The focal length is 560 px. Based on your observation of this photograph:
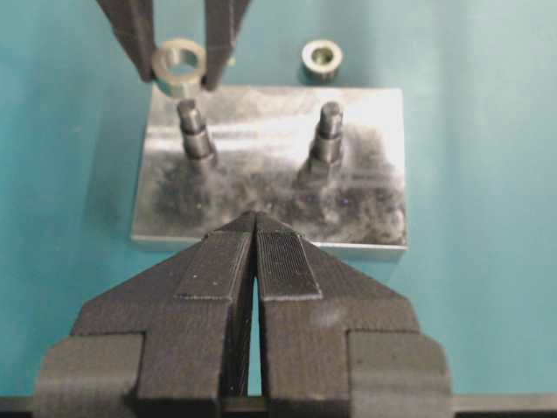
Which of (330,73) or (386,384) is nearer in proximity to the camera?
(386,384)

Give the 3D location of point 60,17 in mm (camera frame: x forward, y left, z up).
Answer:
(382, 152, 133)

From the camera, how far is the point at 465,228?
1.049 ft

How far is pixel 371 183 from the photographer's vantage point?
12.05 inches

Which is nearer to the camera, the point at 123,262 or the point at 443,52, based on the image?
the point at 123,262

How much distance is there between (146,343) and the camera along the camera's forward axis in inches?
3.05

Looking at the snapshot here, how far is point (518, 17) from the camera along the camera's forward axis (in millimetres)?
377

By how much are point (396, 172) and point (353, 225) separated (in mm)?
40

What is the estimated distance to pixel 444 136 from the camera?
1.124 feet

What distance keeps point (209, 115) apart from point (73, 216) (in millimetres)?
100

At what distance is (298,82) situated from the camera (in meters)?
0.359

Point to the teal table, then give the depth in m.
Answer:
[488, 174], 0.332 m

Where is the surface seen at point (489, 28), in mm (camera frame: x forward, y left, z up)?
(374, -141, 121)

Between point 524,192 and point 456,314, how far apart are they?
0.282ft

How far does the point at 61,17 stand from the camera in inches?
15.06

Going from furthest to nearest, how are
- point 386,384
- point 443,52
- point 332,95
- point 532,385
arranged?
point 443,52 → point 332,95 → point 532,385 → point 386,384

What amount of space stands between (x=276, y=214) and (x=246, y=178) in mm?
27

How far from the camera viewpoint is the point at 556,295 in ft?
1.000
